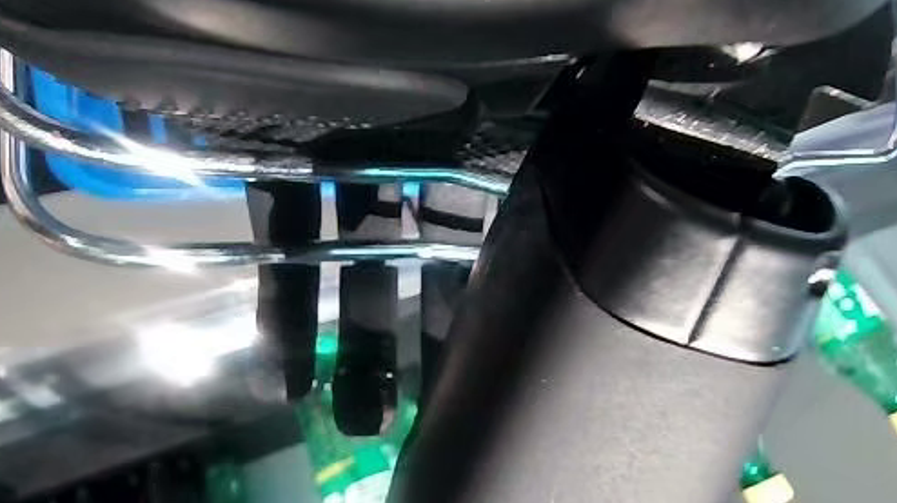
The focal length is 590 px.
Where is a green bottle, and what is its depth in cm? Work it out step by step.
Position in the image: (854, 336)
Endpoints: (841, 373), (895, 341)
Size in pixels = √((895 - 841)² + (373 - 341)²) = 63 px
Physical size ≈ 4.5 cm
Depth = focal length × physical size / size in pixels = 590 × 4.5 / 63 = 42.1 cm
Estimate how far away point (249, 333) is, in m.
0.37
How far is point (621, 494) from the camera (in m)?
0.07
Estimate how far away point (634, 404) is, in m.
0.07
